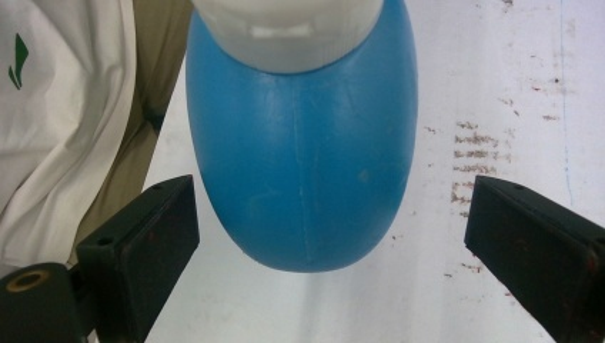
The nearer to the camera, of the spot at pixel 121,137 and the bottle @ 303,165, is the bottle @ 303,165.
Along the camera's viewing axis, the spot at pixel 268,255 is 7.0 centimeters out.
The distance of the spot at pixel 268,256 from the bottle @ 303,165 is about 2.5 centimeters.
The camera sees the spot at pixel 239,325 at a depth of 20.5 centimeters.
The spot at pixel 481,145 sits 22.4 centimeters from the camera.
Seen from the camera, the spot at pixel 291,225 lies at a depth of 6.3 centimeters.
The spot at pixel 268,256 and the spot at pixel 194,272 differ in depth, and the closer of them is the spot at pixel 268,256.
